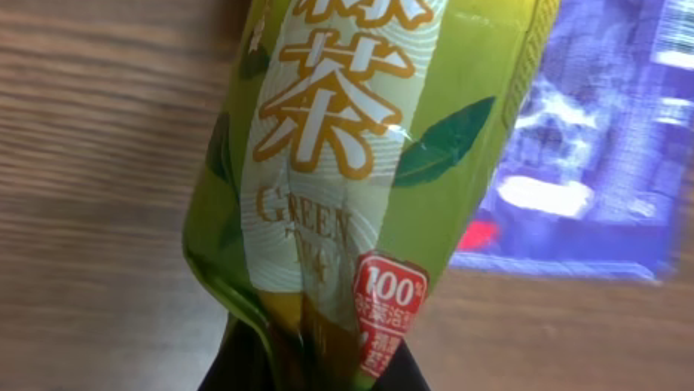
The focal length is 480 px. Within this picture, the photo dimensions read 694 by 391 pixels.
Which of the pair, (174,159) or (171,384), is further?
(171,384)

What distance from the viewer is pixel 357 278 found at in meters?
0.07

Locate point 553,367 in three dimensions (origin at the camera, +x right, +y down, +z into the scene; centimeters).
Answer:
(9.7, 8.1, 24.1)

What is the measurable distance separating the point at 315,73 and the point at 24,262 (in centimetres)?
17.9

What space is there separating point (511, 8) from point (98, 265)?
0.605 feet

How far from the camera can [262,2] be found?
3.39 inches

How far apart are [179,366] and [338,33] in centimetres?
18.7

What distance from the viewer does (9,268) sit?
18.7 cm

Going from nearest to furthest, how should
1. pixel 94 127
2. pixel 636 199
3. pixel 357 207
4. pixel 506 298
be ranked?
pixel 357 207, pixel 636 199, pixel 94 127, pixel 506 298

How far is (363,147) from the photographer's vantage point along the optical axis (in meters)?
0.07

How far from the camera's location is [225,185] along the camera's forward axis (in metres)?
0.08

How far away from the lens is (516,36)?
2.84 inches

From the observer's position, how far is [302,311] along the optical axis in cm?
7.0

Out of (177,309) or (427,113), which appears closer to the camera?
(427,113)

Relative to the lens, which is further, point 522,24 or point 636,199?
point 636,199

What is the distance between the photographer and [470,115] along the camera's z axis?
0.07 metres

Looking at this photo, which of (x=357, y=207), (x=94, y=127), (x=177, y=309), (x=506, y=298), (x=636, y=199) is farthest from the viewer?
(x=506, y=298)

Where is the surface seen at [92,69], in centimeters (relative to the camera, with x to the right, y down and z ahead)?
(-9.7, -4.8, 17.3)

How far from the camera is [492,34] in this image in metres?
0.07

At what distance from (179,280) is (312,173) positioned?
0.502ft

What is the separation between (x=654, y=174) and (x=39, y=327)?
23.6 centimetres

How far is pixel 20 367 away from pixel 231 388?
18.9 centimetres

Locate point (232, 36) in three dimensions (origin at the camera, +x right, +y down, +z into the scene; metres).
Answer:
(-0.044, -0.061, 0.178)
